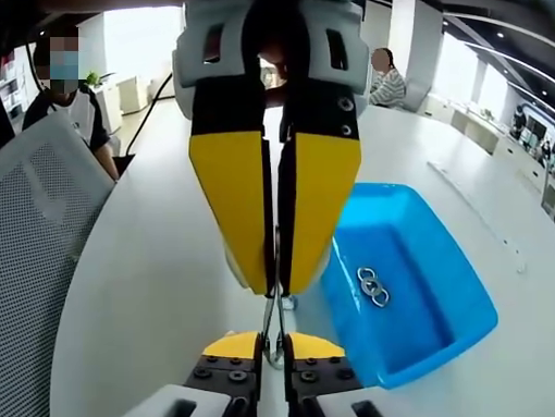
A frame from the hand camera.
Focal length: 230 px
Find the distance between the container at x=373, y=286 and pixel x=212, y=219. -> The distance is about 171 mm.
Of pixel x=423, y=133 and the container at x=373, y=286, which one is farther from the camera? -> Pixel x=423, y=133 sits farther back.
How much farther from the camera is pixel x=212, y=219 than pixel x=245, y=366? -> Around 165 mm deeper.
Could you tell me how far apart pixel x=446, y=235 and pixel x=245, y=366 really are? -> Looks like 192 mm.
Distance from pixel x=321, y=204 to pixel x=346, y=54? -> Around 60 mm.
Compute the depth of pixel x=321, y=204 in camera coordinates. -> It's roughly 64 mm from the lens.
